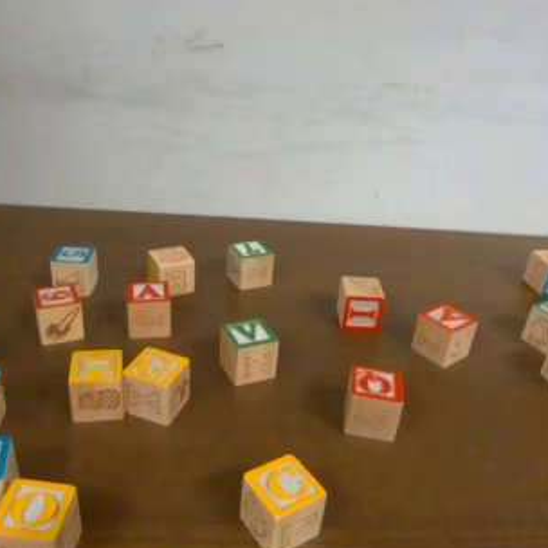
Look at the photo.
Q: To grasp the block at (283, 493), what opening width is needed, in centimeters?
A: About 4.3 centimeters, judging by the image.
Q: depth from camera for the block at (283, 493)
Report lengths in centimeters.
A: I'd say 27.7 centimeters.
